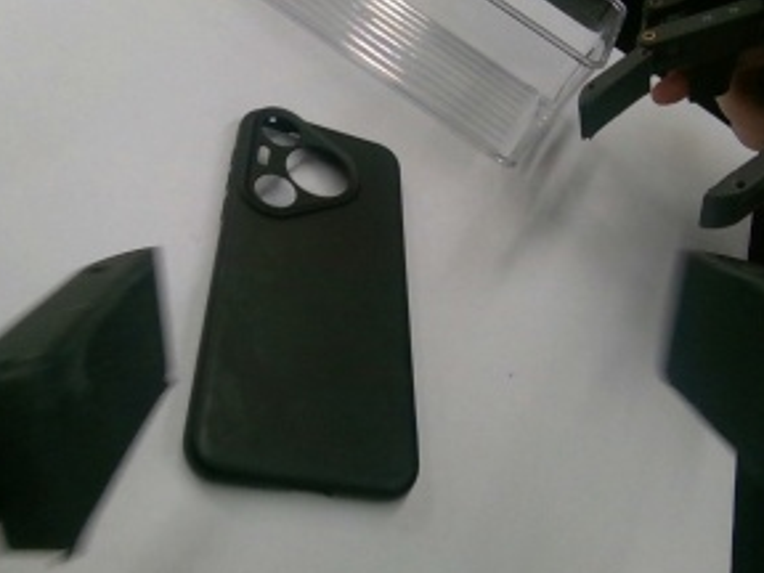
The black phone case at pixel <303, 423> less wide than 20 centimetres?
yep
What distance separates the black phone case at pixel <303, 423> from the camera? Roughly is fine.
approximately 19 centimetres
